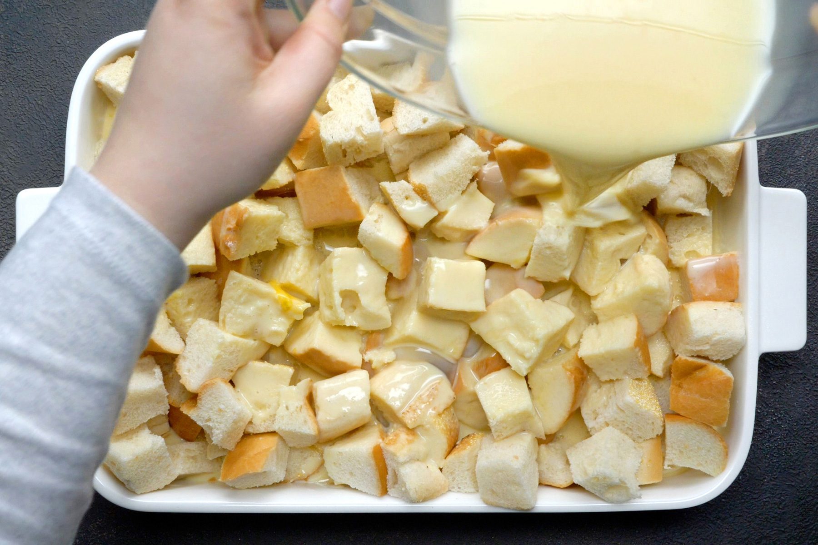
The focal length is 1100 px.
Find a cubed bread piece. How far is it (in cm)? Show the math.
Pixel: (523, 329)
Edge pixels: (472, 329), (567, 329)
Apparent size = 567 − 472 = 95 px
Real size ≈ 4.6 cm
Distance from the camera = focal length × real size ÷ apparent size = 1100 × 4.6 ÷ 95 = 53.3 cm
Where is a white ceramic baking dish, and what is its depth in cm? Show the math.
Pixel: (760, 295)
Edge pixels: (22, 232), (801, 341)
Apparent size = √((801 − 22)² + (341 − 232)²) = 787 px
Real size ≈ 37.5 cm
Distance from the camera = focal length × real size ÷ apparent size = 1100 × 37.5 ÷ 787 = 52.4 cm
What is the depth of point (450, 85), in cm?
42.5
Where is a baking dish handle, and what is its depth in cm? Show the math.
Pixel: (783, 270)
Edge pixels: (783, 189), (783, 350)
Apparent size = 350 − 189 = 161 px
Real size ≈ 7.7 cm
Distance from the camera = focal length × real size ÷ apparent size = 1100 × 7.7 ÷ 161 = 52.6 cm
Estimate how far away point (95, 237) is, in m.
0.36
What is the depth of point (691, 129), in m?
0.42
